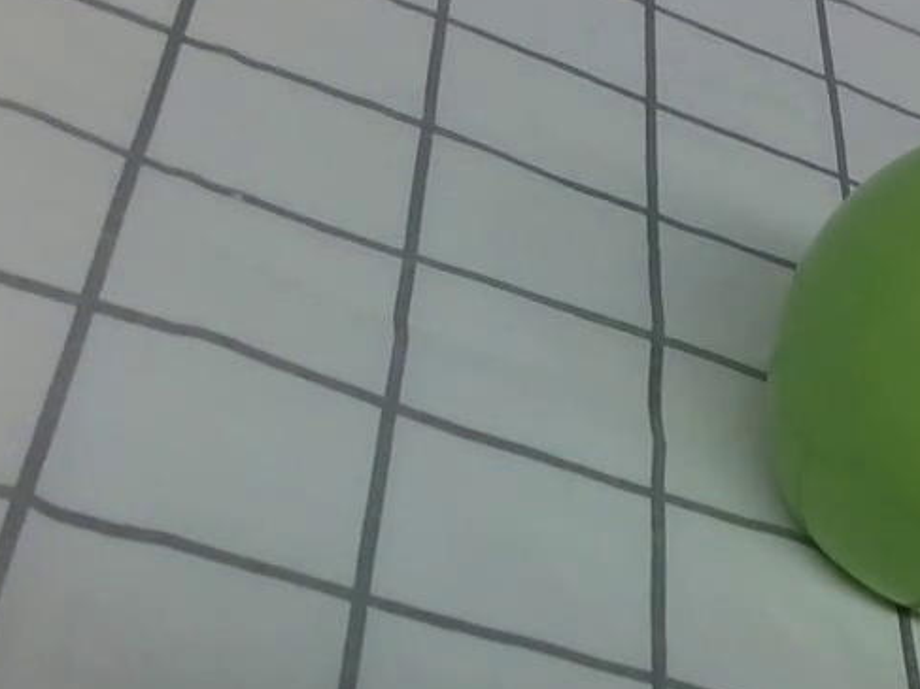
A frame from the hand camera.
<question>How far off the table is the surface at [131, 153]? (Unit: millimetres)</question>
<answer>0 mm</answer>
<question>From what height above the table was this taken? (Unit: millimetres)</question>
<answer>193 mm</answer>
